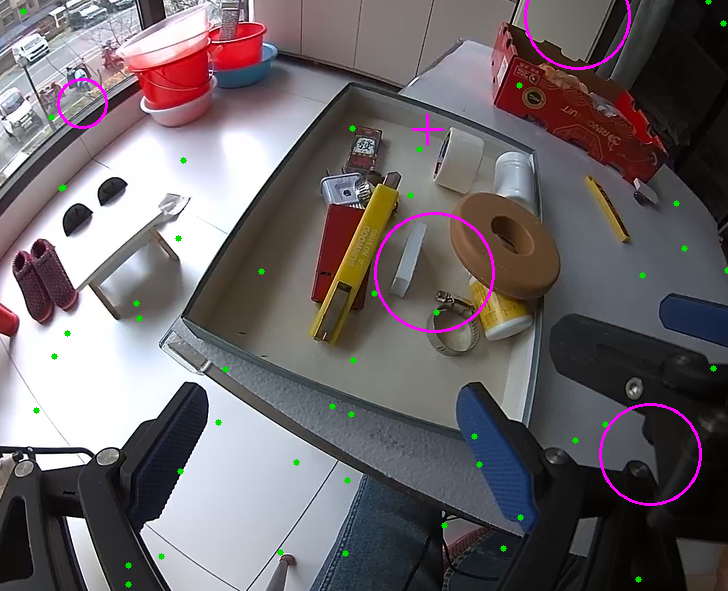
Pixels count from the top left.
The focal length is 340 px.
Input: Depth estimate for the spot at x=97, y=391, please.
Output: approx. 610 mm
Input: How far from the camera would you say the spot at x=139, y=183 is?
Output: approx. 909 mm
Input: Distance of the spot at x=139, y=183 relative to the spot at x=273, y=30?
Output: approx. 1014 mm
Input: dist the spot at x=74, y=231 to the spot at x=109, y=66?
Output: approx. 897 mm
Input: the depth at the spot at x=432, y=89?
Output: approx. 385 mm
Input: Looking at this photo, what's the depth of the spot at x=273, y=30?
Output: approx. 1205 mm
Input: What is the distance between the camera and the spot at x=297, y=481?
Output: approx. 622 mm
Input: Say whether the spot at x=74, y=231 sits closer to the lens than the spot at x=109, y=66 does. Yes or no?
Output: yes
